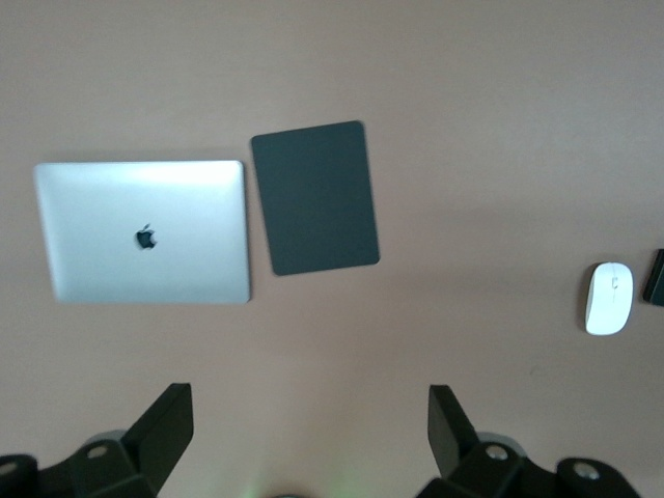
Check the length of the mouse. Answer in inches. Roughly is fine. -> I'd say 4 inches.
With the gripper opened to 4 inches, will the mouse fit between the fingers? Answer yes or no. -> yes
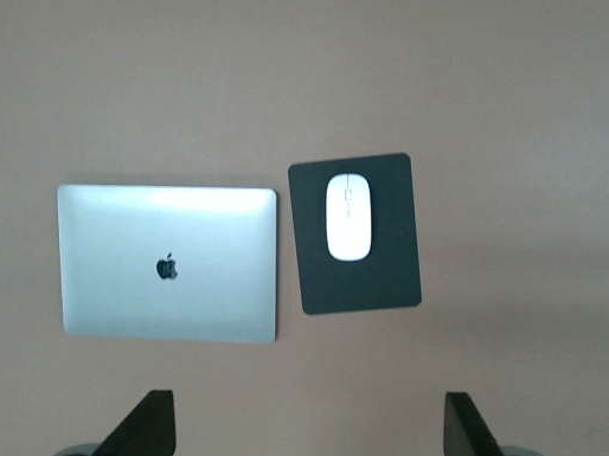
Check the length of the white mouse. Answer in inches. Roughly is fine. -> I'd say 4 inches.
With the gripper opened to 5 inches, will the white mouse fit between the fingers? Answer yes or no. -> yes
